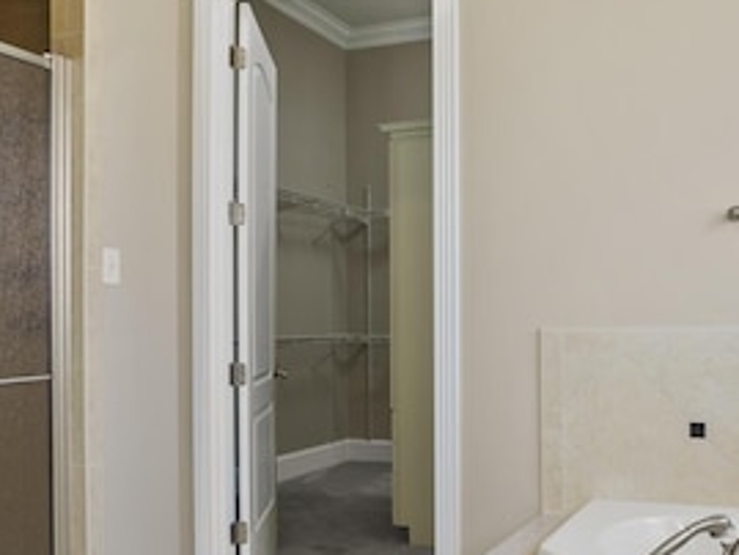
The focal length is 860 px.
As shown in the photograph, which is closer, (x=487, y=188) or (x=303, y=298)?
(x=487, y=188)

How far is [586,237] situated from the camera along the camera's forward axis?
8.27 ft

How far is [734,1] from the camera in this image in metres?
2.37

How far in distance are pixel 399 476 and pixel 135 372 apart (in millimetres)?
1611

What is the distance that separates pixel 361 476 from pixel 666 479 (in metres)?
3.52

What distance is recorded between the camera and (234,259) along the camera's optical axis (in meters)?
3.11

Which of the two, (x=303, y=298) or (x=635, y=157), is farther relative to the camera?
(x=303, y=298)

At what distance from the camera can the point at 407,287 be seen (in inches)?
159

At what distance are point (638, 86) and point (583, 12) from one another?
0.28m

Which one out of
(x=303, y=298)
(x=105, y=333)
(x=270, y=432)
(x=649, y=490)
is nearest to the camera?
(x=649, y=490)

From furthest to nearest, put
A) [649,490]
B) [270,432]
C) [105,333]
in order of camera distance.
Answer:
1. [270,432]
2. [105,333]
3. [649,490]

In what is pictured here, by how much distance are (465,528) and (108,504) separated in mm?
1123

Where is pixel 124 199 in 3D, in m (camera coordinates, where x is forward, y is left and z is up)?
(2.92, 0.77, 0.24)

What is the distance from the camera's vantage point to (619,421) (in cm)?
243

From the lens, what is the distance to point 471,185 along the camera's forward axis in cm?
267

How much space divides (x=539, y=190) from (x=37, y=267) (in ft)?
4.97

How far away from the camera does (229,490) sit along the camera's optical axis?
119 inches

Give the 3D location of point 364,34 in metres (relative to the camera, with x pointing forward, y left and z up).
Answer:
(6.32, 0.01, 1.71)

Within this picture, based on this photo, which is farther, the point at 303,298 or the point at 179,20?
the point at 303,298

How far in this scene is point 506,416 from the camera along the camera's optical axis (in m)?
2.58

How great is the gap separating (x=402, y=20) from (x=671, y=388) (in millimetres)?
4347

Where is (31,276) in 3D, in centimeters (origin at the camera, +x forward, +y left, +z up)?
(269, 98, -1)

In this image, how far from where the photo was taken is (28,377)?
8.77 feet
